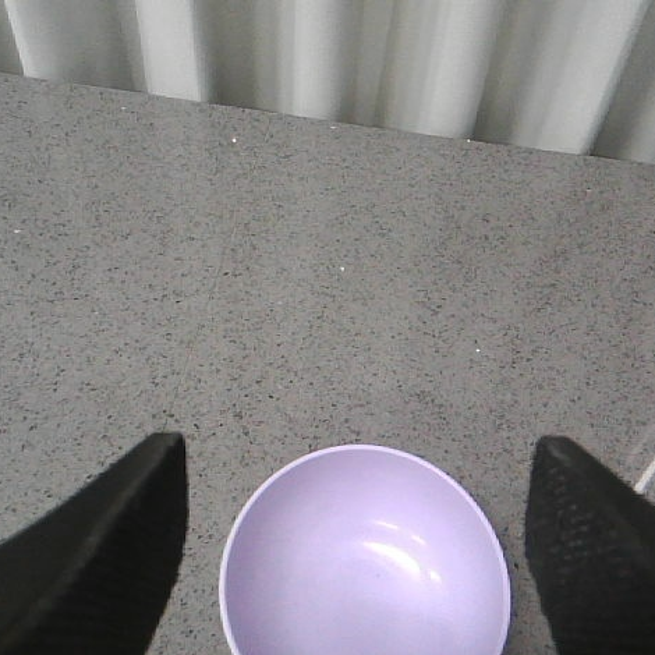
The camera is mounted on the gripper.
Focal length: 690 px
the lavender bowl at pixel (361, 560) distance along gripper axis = 191mm
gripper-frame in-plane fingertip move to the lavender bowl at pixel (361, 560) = 1mm right and 181mm down
